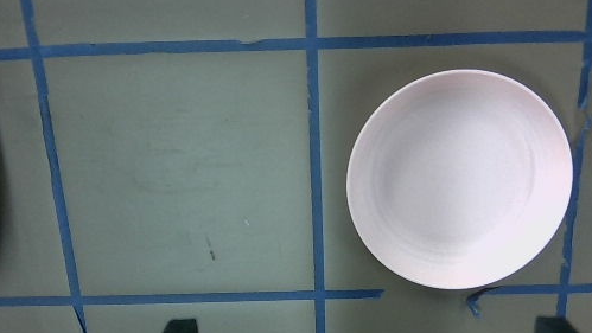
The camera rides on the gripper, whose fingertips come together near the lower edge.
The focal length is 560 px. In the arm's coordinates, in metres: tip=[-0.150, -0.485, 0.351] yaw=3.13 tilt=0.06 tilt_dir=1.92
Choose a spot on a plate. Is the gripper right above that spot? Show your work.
Plate: pixel (458, 179)
Going straight down, the gripper lands at: (338, 137)
Gap right in the image ≈ 0.108 m
Gap up in the image ≈ -0.040 m
Image right, in the arm's axes = (cos(yaw), sin(yaw)) = (cos(3.13), sin(3.13)) = (-1.000, 0.012)
Image up, in the arm's axes = (-sin(yaw), cos(yaw)) = (-0.012, -1.000)
Move = gap right × image right + gap up × image up = 0.108 × (-1.000, 0.012) + (-0.040) × (-0.012, -1.000) = (-0.108, 0.041) m
Target = tip + move = (-0.150, -0.485) + (-0.108, 0.041) = (-0.258, -0.444) m
Distance to move = √((-0.108)² + 0.041²) = 0.116 m
Lined up (within 0.02 m)? 0.116 ≥ 0.02, so no
